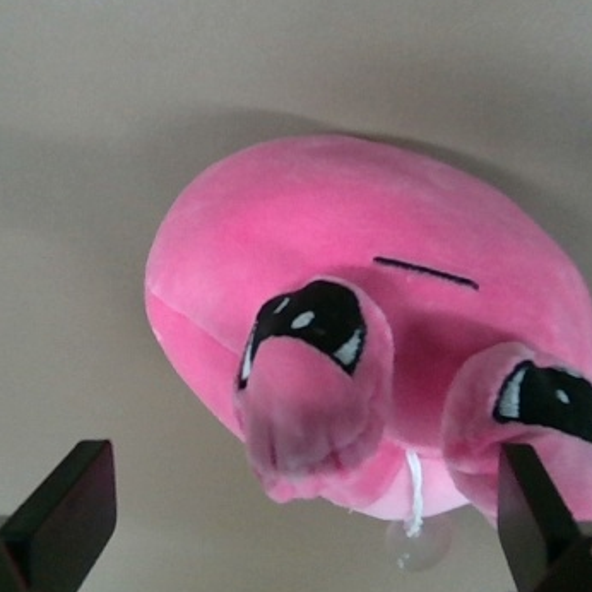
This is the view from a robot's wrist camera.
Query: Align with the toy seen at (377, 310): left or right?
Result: right
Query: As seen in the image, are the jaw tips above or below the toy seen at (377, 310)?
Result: below
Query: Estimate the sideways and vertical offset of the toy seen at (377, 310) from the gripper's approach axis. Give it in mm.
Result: right: 19, up: 38
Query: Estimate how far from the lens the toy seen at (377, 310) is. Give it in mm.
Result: 187
